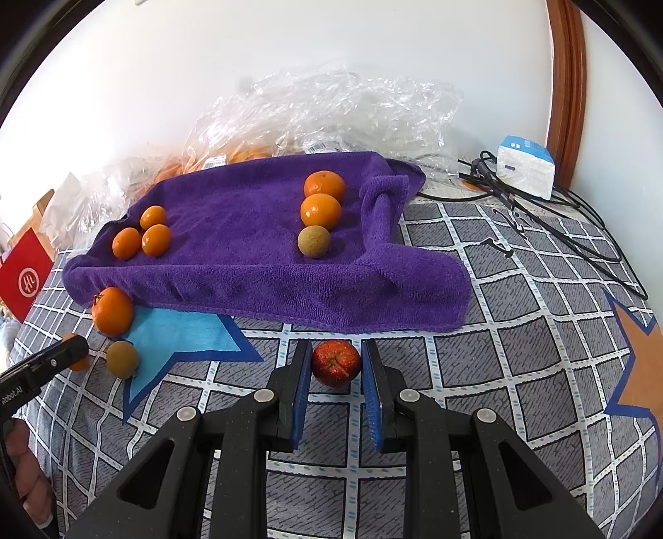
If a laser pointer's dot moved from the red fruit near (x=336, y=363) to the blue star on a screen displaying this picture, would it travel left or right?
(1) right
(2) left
(2) left

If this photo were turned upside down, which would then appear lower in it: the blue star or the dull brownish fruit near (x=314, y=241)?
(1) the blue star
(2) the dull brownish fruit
(2) the dull brownish fruit

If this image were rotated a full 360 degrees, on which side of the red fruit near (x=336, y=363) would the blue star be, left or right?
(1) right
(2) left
(2) left

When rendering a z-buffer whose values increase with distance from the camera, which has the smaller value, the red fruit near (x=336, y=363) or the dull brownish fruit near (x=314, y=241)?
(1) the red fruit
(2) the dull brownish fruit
(1) the red fruit

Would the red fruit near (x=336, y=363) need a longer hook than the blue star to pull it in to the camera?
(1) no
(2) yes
(1) no

